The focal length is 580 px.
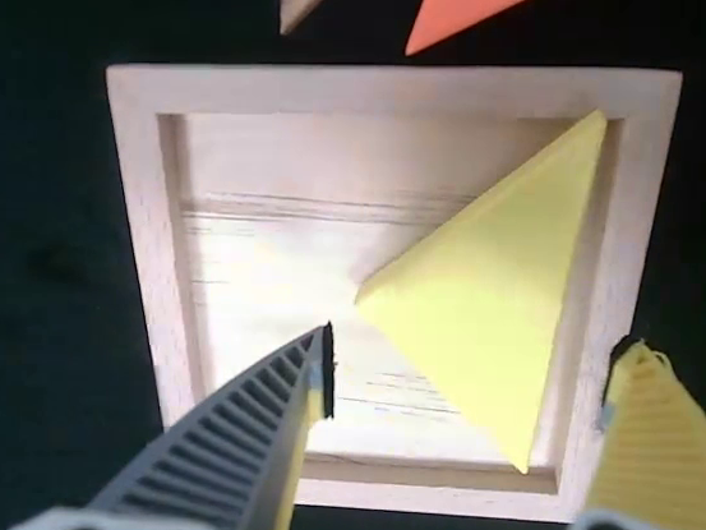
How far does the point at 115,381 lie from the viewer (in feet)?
0.565

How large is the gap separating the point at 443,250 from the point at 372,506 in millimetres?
85

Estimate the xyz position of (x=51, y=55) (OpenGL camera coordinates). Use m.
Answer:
(-0.070, 0.049, -0.136)

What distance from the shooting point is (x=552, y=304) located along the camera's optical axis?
134mm

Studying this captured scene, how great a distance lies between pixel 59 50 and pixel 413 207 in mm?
90

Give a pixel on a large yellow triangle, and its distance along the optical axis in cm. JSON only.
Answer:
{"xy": [488, 302], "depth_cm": 13.5}

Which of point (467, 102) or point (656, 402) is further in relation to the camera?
point (467, 102)

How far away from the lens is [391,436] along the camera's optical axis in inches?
6.52

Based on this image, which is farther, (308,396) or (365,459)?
(365,459)

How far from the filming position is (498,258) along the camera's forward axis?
13.1 centimetres

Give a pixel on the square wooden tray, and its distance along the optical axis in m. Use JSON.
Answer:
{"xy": [387, 84], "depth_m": 0.128}

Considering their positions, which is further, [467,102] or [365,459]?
[365,459]

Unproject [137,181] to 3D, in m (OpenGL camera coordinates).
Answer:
(-0.052, 0.020, -0.141)

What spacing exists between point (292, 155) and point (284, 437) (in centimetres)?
6.7

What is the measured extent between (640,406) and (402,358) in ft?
0.211

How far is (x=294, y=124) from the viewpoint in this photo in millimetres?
135

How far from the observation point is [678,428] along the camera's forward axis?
0.097 metres

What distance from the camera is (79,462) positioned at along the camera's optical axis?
187 millimetres

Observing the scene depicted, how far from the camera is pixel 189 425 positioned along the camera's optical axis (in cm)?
9.6
